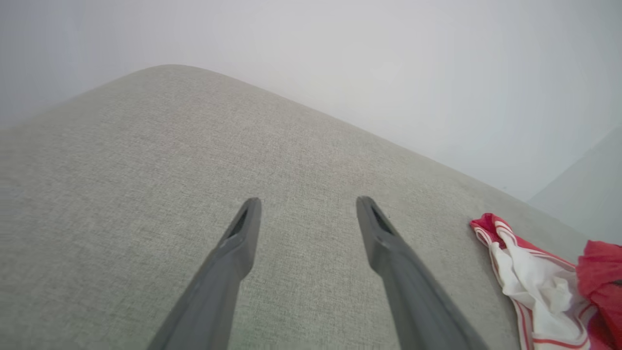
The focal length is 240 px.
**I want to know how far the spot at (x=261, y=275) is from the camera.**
6.8 in.

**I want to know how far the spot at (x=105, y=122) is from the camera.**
9.2 in.

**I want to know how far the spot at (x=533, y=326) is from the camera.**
8.1 in.

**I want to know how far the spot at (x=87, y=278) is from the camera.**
5.3 in.

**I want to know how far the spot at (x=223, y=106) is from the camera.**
12.8 in.

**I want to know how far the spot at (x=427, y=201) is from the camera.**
12.5 in.

